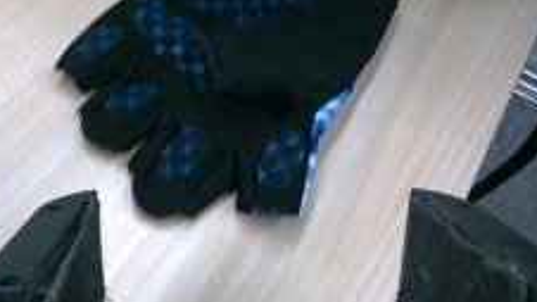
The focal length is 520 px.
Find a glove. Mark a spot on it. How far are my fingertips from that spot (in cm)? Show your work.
Where the fingertips would meet: at (257, 222), depth ≈ 11.4 cm
Glove: at (222, 58), depth ≈ 16.5 cm
Ahead = object depth − fingertip depth = 16.5 − 11.4 = 5.1 cm
Right of the fingertips ≈ -0.7 cm
Down from the fingertips ≈ -4.9 cm
Straight-line distance = √(ahead² + right² + down²) = √(5.1² + (-0.7)² + (-4.9)²) = 7.1 cm
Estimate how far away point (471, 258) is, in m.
0.075
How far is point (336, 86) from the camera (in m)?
0.171
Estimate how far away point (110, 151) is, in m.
0.161
